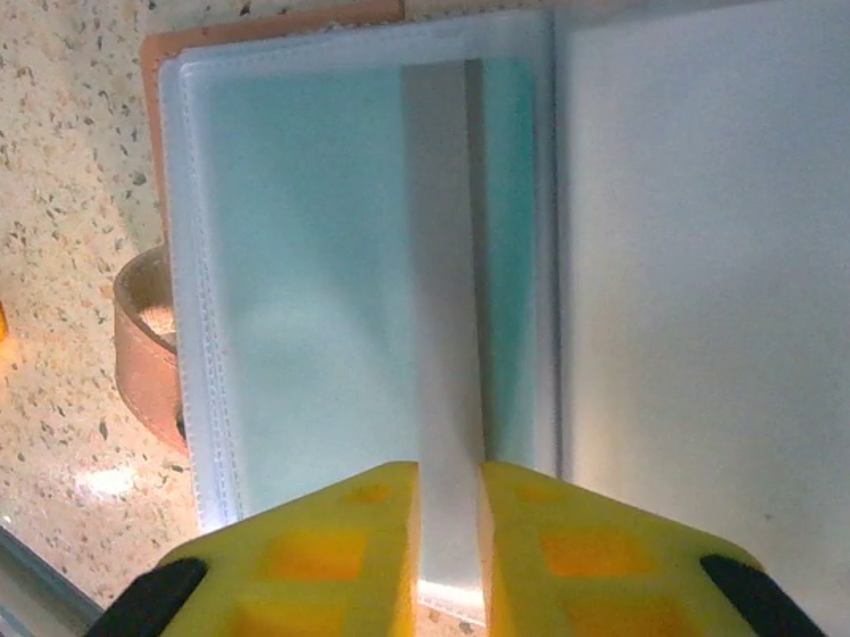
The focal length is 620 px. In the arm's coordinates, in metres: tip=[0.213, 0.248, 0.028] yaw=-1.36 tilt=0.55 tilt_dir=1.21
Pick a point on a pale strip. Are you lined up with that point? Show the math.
Pale strip: at (440, 272)
Going straight down, the gripper lands at: (459, 481)
Error right in the image ≈ -0.002 m
Error up in the image ≈ 0.032 m
Image right, in the arm's axes = (cos(yaw), sin(yaw)) = (cos(-1.36), sin(-1.36)) = (0.209, -0.978)
Image up, in the arm's axes = (-sin(yaw), cos(yaw)) = (0.978, 0.209)
Move = error right × image right + error up × image up = -0.002 × (0.209, -0.978) + 0.032 × (0.978, 0.209) = (0.031, 0.009) m
Target = tip + move = (0.213, 0.248) + (0.031, 0.009) = (0.244, 0.257) m
Length of the move = √(0.031² + 0.009²) = 0.032 m
Lined up (within 0.02 m)? 0.032 ≥ 0.02, so no
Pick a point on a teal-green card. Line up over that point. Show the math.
Teal-green card: at (294, 288)
Going straight down, the gripper lands at: (459, 481)
Error right in the image ≈ -0.030 m
Error up in the image ≈ 0.028 m
Image right, in the arm's axes = (cos(yaw), sin(yaw)) = (cos(-1.36), sin(-1.36)) = (0.209, -0.978)
Image up, in the arm's axes = (-sin(yaw), cos(yaw)) = (0.978, 0.209)
Move = error right × image right + error up × image up = -0.030 × (0.209, -0.978) + 0.028 × (0.978, 0.209) = (0.021, 0.035) m
Target = tip + move = (0.213, 0.248) + (0.021, 0.035) = (0.234, 0.283) m
Length of the move = √(0.021² + 0.035²) = 0.041 m
Lined up before the move (within 0.02 m)? 0.041 ≥ 0.02, so no
